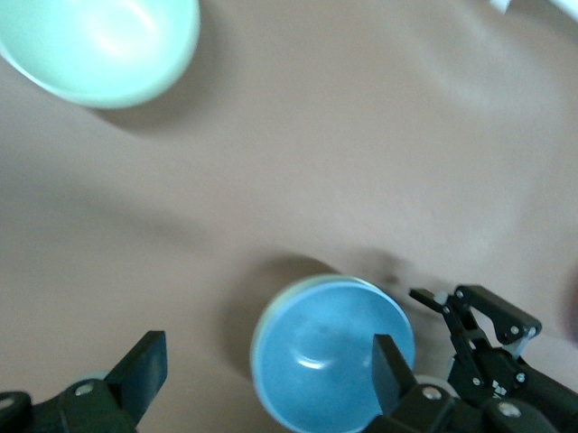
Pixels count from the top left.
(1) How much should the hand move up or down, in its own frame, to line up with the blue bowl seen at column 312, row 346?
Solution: 6.6 centimetres down
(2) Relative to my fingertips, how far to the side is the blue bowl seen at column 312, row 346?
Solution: 2.8 centimetres right
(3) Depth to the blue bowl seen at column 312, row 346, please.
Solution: 31.8 centimetres
